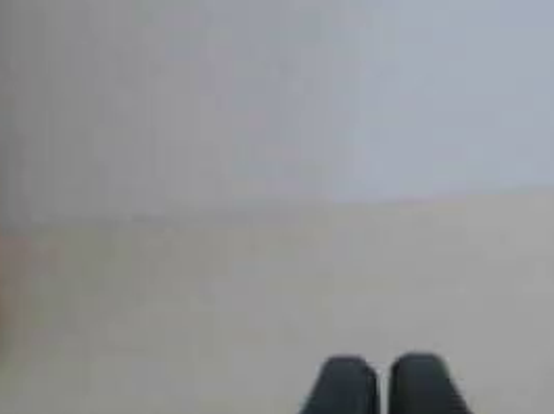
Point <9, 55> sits 25.3 inches from the camera.
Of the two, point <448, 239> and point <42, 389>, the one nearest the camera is point <42, 389>.
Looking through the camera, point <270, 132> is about 26.2 inches away.
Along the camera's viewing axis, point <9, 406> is 20.8 inches out.
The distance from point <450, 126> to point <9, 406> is 12.3 inches.
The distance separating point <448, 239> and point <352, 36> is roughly 5.5 inches.
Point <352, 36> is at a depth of 24.9 inches.
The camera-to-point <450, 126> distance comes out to 26.1 inches.
